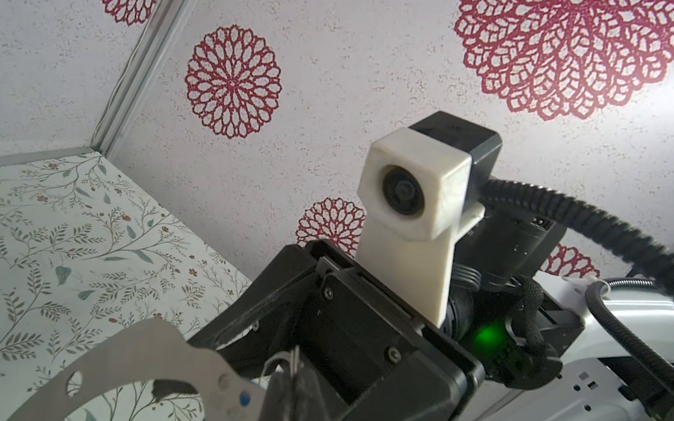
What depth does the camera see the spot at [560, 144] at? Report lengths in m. 0.661 m
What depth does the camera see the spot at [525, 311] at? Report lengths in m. 0.241 m
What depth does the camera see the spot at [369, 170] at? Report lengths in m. 0.135 m
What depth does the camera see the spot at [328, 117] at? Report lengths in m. 0.669 m
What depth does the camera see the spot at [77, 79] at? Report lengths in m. 0.535 m
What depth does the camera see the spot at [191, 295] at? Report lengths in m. 0.532 m
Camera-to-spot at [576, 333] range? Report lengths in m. 0.290 m
